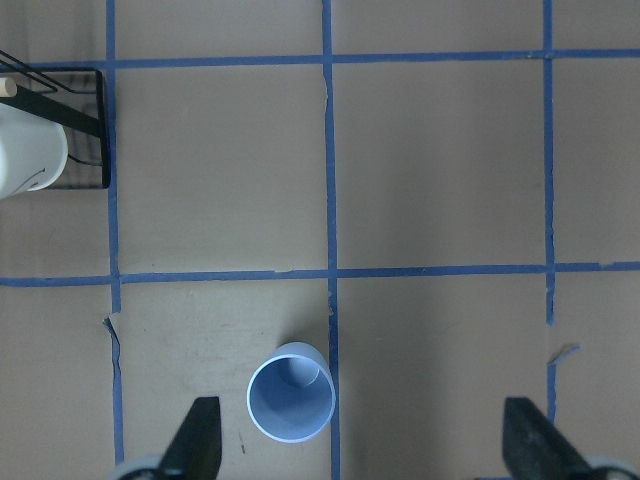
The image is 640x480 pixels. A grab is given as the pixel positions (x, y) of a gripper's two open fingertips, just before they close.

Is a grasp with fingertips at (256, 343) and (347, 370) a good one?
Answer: No

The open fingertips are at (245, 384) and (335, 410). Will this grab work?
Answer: Yes

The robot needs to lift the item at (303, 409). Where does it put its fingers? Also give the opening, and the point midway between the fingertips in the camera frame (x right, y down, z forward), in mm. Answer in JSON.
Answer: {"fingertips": [[245, 382], [338, 401]], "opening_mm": 90, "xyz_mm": [-29, 143, 440]}

